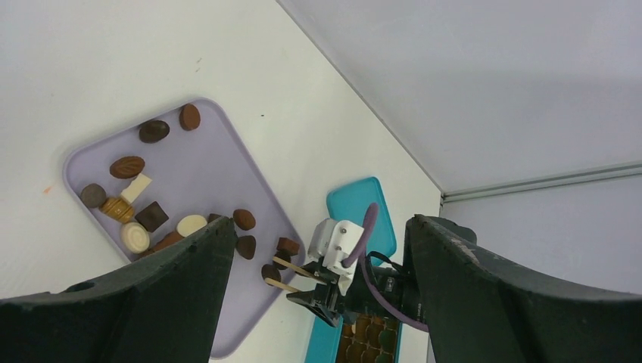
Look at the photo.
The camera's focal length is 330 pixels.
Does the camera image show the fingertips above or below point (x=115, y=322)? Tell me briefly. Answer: The fingertips appear above point (x=115, y=322) in the camera image.
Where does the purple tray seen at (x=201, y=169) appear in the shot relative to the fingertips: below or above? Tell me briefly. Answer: In the shot, the purple tray seen at (x=201, y=169) is above the fingertips.
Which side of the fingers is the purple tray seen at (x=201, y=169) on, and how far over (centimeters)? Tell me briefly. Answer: Estimate: 16.7 centimetres to the left.
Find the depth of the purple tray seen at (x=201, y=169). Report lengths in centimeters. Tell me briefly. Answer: About 44.8 centimetres.
